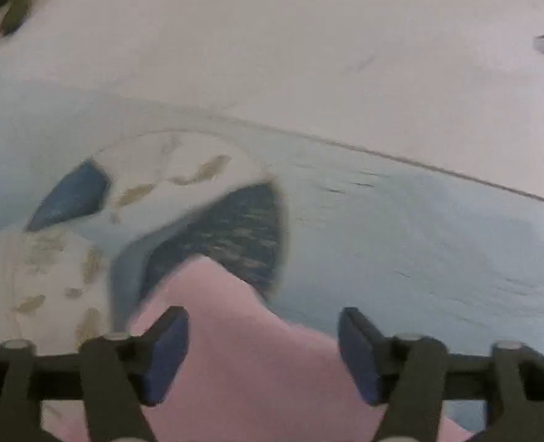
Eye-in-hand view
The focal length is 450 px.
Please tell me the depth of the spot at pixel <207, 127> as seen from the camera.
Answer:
429 mm
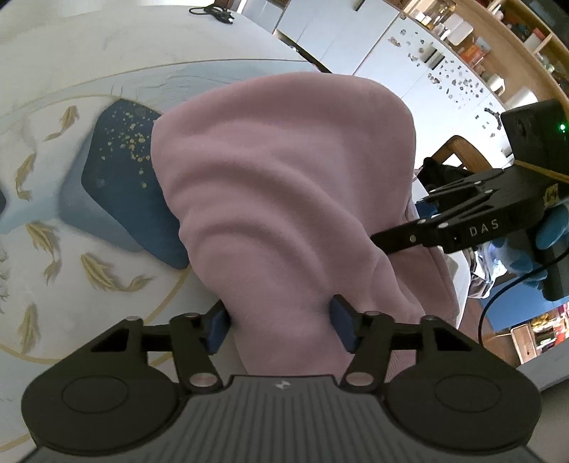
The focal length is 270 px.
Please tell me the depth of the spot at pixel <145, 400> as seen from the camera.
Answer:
48 mm
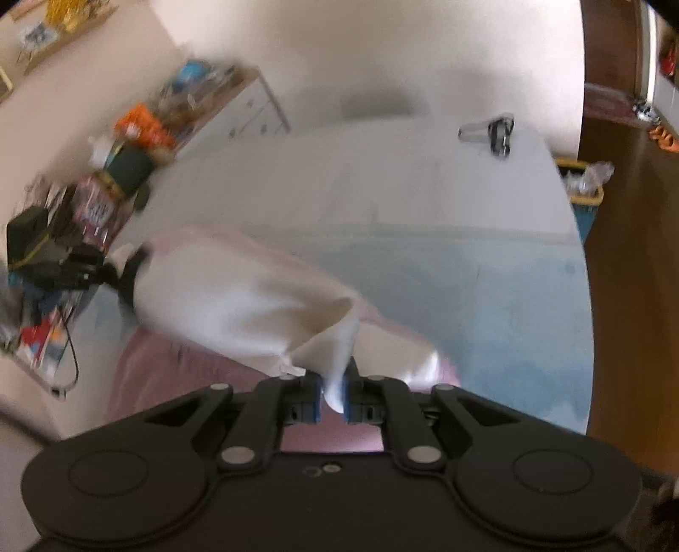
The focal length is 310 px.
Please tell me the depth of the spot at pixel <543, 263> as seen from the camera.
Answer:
270 mm
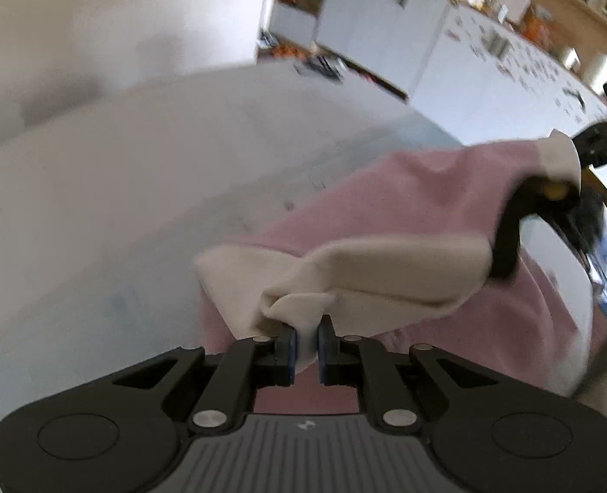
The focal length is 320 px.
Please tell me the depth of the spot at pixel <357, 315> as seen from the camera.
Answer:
151 mm
